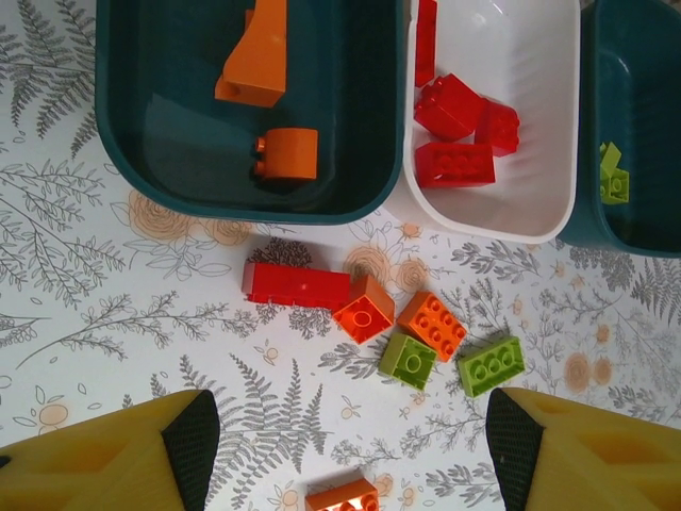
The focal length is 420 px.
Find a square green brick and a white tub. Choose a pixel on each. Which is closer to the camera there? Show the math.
Square green brick: pixel (408, 361), depth ~ 31.2 cm
White tub: pixel (512, 48), depth ~ 37.8 cm
Depths: 31.2 < 37.8
Answer: square green brick
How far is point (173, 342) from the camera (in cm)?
25.4
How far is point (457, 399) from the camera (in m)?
0.346
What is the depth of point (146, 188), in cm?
19.2
